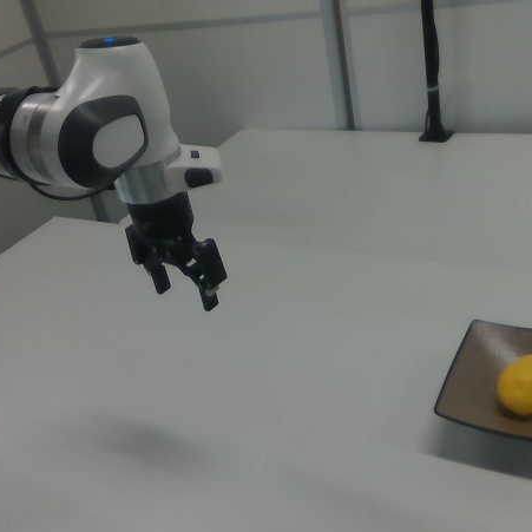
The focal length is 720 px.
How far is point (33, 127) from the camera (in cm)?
72.3
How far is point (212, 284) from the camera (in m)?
0.890
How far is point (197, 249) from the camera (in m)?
0.867
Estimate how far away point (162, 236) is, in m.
0.870
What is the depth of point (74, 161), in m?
0.715
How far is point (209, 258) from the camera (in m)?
0.887
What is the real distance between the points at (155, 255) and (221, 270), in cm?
9.2
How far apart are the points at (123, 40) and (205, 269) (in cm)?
27.8
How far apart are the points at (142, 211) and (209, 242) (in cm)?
8.9
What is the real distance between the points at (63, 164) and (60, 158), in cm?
0.6
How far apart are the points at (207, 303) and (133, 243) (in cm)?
13.0
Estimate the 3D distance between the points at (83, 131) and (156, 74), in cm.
12.8
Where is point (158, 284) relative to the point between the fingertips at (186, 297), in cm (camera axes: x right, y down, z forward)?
-4.0, -1.8, 1.2
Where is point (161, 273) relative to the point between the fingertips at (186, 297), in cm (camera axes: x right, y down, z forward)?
-3.7, -3.4, 1.1
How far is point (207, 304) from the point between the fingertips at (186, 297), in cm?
5.2
